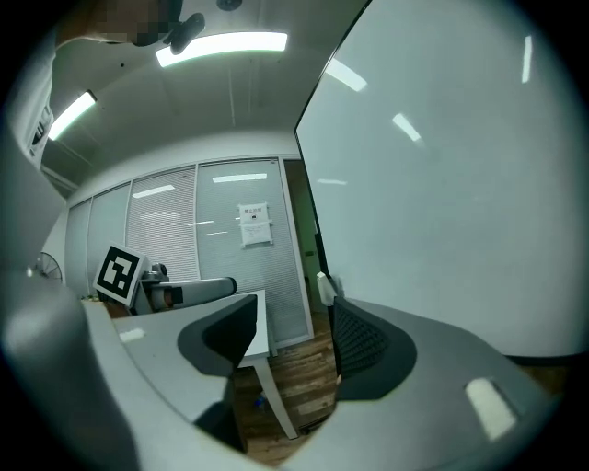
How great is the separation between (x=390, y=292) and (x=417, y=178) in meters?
0.259

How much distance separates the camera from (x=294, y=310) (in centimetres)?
144.1

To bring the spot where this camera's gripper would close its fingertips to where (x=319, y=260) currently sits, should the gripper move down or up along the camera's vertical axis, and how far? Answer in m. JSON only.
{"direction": "down", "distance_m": 0.062}

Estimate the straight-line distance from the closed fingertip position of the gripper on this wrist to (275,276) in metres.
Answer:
1.430

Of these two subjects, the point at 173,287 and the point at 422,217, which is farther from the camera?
the point at 422,217

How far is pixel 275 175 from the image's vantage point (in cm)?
166.8

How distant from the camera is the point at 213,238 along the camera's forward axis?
53.91 inches

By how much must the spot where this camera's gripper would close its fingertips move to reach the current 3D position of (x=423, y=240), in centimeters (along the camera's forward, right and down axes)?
(10.1, 24.9, -3.9)

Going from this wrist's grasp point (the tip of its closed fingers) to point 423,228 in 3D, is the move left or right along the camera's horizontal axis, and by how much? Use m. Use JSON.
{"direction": "right", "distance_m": 0.246}

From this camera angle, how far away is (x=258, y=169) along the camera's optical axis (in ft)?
5.329

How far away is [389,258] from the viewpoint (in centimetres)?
28.4

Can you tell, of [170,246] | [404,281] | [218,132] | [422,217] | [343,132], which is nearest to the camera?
[422,217]

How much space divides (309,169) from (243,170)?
1.325 m

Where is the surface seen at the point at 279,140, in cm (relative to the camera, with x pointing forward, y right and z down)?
(176.3, -22.6, -132.3)

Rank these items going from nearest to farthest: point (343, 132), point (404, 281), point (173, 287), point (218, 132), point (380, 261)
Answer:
point (173, 287), point (404, 281), point (380, 261), point (343, 132), point (218, 132)

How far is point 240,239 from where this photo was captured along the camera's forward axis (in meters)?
1.439

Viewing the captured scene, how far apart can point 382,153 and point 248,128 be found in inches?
84.60

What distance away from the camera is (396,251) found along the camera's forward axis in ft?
0.876

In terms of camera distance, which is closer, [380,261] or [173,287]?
[173,287]

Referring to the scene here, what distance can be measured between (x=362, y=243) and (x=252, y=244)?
1276 mm

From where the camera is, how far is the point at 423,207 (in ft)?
0.658

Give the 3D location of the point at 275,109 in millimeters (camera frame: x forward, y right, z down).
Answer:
(1841, -322, -2030)

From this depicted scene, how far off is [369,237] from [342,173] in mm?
207

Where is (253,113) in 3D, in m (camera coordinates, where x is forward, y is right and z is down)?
(1.739, -0.652, -1.874)

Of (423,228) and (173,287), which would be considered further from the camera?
(423,228)

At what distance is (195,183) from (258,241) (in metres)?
1.044

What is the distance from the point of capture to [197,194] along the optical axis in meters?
1.398
